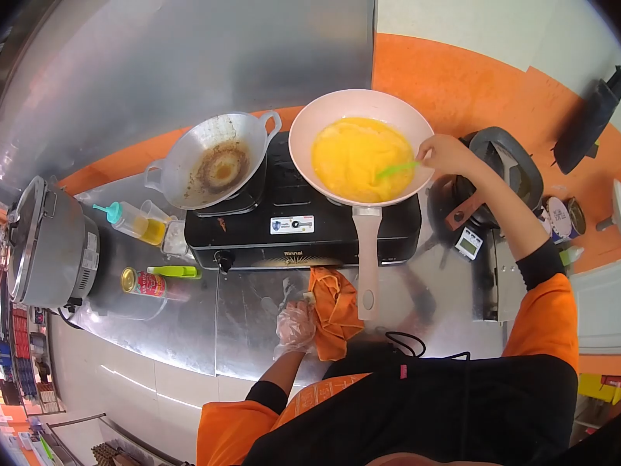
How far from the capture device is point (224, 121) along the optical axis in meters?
0.560

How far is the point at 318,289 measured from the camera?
57.5 centimetres

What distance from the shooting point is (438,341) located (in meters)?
0.503

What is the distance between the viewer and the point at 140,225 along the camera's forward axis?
60.1 cm

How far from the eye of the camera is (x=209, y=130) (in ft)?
1.853

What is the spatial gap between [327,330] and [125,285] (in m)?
0.579

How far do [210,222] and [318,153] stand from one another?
1.010 ft

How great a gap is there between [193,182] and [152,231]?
0.959 feet

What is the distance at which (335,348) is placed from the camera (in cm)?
52.8

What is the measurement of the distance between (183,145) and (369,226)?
51.4cm

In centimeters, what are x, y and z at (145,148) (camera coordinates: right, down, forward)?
(-77.0, -40.1, 87.7)

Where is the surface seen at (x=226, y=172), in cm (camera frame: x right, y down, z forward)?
(-21.6, -15.6, 57.7)

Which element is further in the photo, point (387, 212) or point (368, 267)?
point (387, 212)

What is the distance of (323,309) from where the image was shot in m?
0.556

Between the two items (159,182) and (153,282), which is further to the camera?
(153,282)

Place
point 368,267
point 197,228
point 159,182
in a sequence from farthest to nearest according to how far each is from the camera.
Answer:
point 197,228, point 159,182, point 368,267

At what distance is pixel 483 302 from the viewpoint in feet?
1.726

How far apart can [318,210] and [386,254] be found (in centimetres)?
18.5

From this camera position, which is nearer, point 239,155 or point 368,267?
point 368,267

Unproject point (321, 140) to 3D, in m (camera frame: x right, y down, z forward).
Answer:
(0.026, -0.216, 0.533)

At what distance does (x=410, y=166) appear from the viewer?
483mm

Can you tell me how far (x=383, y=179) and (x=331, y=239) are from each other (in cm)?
17.3

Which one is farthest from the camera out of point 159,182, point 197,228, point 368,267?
point 197,228
